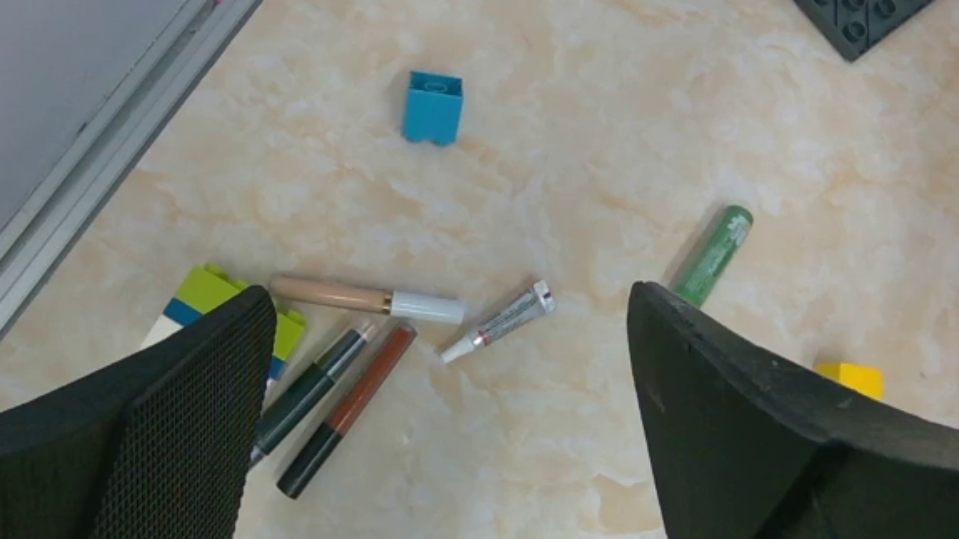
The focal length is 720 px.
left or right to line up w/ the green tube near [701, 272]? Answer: right
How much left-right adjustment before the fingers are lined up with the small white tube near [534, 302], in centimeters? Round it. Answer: right by 5 centimeters
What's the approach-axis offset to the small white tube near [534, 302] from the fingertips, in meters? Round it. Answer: around 0.14 meters
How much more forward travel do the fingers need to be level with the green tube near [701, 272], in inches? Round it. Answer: around 6 inches
